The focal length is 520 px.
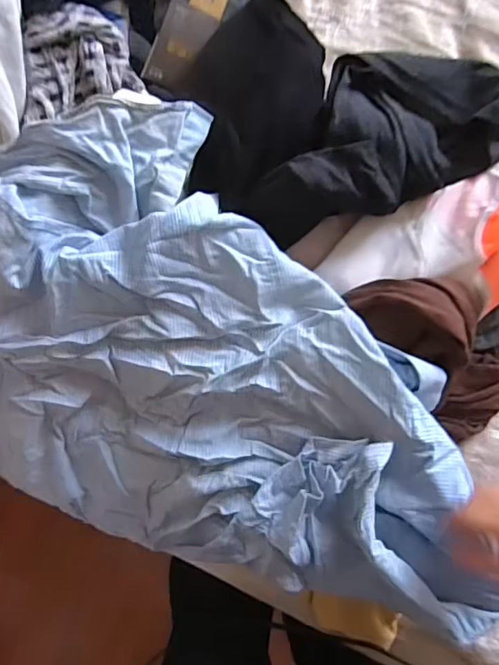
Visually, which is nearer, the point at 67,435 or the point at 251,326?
the point at 251,326

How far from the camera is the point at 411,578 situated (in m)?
0.465

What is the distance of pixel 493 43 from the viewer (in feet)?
1.830

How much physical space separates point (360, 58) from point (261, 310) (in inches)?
10.92

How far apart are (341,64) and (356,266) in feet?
0.681

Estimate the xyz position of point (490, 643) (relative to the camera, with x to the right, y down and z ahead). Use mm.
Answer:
(252, 327, 574)

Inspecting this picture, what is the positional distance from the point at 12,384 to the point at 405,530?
431mm

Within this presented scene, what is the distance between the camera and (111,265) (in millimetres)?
481

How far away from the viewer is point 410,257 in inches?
20.23

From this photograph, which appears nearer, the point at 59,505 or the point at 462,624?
the point at 462,624

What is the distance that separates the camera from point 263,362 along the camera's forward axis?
0.500 m

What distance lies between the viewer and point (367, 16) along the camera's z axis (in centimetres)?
56.7

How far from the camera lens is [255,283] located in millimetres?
493

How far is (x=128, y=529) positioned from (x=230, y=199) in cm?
40.7

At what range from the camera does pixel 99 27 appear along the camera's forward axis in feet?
1.592

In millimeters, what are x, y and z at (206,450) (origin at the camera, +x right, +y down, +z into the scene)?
(-43, 118, 521)

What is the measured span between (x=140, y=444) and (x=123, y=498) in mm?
80

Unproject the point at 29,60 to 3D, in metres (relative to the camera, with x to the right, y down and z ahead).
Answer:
(-0.214, -0.265, 0.482)

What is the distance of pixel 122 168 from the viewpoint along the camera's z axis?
1.570 ft

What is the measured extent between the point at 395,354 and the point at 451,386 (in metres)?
0.086
